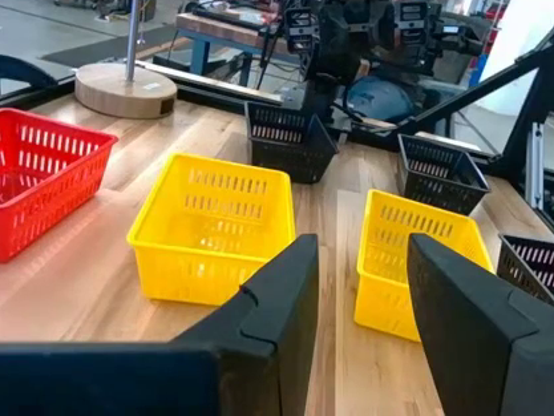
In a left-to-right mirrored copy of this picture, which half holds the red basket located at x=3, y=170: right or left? right
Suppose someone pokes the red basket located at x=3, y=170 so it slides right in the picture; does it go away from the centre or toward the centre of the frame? toward the centre
